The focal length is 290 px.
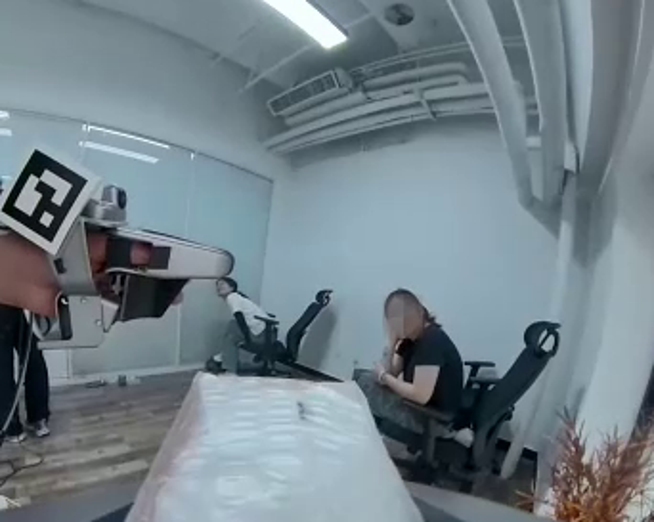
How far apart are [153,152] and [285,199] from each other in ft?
5.364

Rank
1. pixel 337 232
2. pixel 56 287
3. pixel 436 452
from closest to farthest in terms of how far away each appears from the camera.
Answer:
pixel 56 287
pixel 436 452
pixel 337 232

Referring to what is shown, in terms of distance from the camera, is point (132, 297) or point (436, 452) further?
point (436, 452)

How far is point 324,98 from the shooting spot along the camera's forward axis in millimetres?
2756

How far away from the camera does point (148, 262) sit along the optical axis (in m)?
0.213

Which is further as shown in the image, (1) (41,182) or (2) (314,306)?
(2) (314,306)

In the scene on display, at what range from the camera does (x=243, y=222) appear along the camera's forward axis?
11.144 feet

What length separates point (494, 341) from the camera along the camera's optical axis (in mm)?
2144

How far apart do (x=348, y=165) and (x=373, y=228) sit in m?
0.815

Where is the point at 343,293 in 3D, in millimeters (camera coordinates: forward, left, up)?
(3087, -175, -339)

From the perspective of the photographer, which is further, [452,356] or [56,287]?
[452,356]

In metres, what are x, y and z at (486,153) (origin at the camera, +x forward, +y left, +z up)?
(2.421, -1.356, 0.962)

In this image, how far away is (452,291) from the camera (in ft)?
7.973

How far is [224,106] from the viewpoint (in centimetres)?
312.1

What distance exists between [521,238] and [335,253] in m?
1.774

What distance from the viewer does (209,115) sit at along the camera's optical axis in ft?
9.813

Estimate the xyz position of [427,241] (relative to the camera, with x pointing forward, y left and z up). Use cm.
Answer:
(263.4, -89.8, 19.1)

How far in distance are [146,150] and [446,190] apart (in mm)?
2778

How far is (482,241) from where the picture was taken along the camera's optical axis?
2.351m

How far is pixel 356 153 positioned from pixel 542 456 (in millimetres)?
3240

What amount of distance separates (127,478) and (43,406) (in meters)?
0.773

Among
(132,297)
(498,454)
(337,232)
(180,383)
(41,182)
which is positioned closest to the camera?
(41,182)

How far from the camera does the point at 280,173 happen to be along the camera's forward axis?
3766mm
